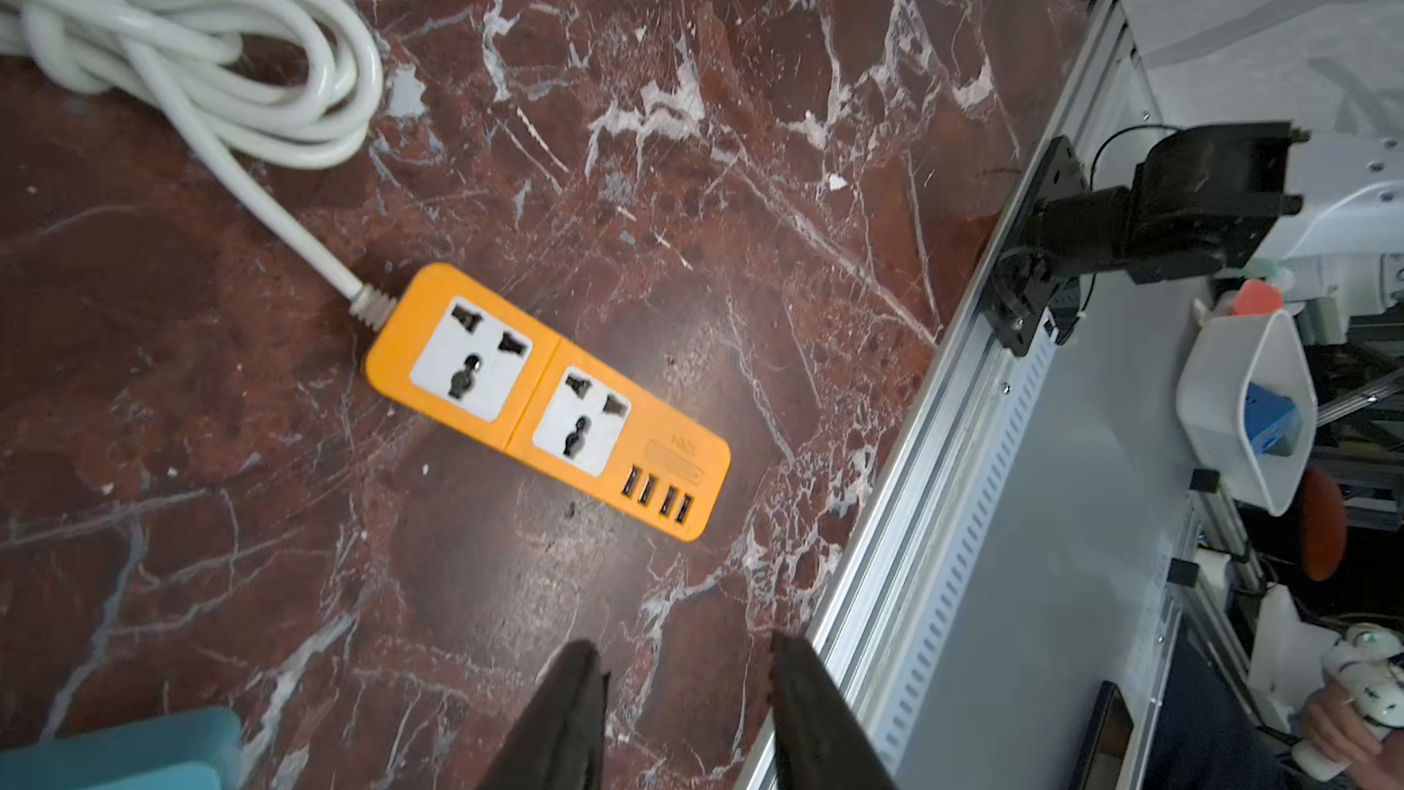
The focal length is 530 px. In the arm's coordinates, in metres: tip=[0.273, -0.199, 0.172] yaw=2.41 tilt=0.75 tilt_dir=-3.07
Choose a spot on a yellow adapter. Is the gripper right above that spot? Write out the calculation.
Yellow adapter: at (465, 357)
Where the gripper would land: (485, 504)
Error right in the picture ≈ -0.015 m
Error up in the picture ≈ 0.058 m
Picture right, in the arm's axes = (cos(yaw), sin(yaw)) = (cos(2.41), sin(2.41)) = (-0.744, 0.668)
Picture up, in the arm's axes = (-sin(yaw), cos(yaw)) = (-0.668, -0.744)
Move = error right × picture right + error up × picture up = -0.015 × (-0.744, 0.668) + 0.058 × (-0.668, -0.744) = (-0.028, -0.053) m
Target = tip + move = (0.273, -0.199) + (-0.028, -0.053) = (0.245, -0.252) m
Distance to move = √((-0.028)² + (-0.053)²) = 0.060 m
Lined up (within 0.02 m)? 0.060 ≥ 0.02, so no
